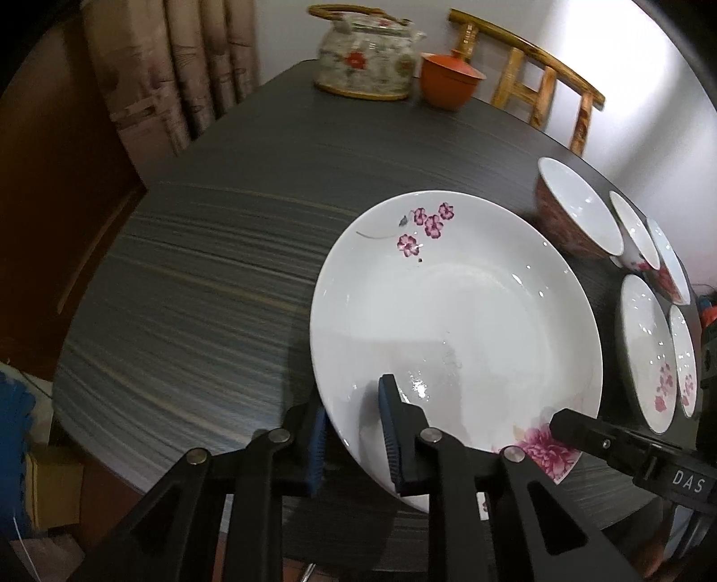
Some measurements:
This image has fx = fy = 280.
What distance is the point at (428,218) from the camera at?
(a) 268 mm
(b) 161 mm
(b) 161 mm
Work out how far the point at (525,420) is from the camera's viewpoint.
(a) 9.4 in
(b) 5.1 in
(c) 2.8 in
(b) 5.1 in
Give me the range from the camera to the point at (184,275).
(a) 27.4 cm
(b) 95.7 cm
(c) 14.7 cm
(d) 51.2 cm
(c) 14.7 cm
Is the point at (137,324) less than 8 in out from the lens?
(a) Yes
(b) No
(a) Yes
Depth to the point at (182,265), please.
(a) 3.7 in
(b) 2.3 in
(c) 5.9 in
(c) 5.9 in
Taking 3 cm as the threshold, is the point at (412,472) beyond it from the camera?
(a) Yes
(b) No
(a) Yes
